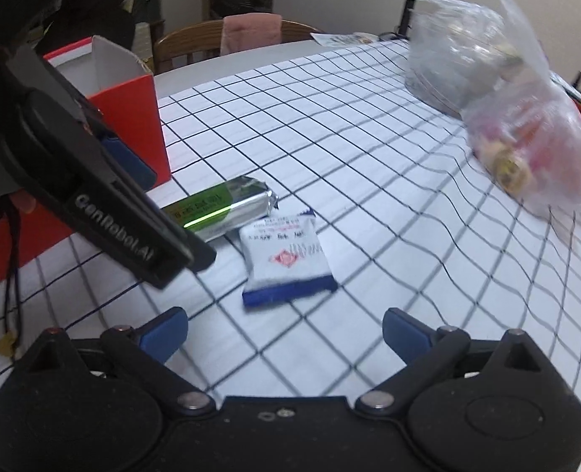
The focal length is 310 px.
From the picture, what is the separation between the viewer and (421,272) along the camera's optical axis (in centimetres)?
22.6

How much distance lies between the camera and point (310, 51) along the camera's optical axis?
0.55 m

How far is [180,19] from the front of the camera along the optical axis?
154.8 centimetres

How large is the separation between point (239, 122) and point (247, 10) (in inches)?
124.48

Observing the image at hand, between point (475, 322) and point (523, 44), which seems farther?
point (523, 44)

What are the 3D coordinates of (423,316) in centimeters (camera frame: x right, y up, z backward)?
(9.4, -5.7, -20.2)

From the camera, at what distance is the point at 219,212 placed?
0.704ft

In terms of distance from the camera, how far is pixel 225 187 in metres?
0.24

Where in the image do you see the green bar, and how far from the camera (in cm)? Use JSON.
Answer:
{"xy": [218, 207], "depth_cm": 21.8}

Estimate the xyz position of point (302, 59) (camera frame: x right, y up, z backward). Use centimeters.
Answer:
(2.2, 31.6, -49.5)

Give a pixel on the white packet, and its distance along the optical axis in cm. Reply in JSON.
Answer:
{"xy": [285, 262], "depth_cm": 20.6}

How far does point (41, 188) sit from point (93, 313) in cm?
14.1

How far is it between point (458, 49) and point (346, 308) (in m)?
0.42

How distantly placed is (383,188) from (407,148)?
9.4 centimetres

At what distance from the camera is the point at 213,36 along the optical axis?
64.2 cm

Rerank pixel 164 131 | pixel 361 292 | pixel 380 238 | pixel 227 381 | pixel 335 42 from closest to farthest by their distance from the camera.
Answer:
pixel 227 381 → pixel 361 292 → pixel 380 238 → pixel 164 131 → pixel 335 42

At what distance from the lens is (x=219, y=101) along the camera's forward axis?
378 millimetres

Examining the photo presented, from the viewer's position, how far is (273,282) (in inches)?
7.77
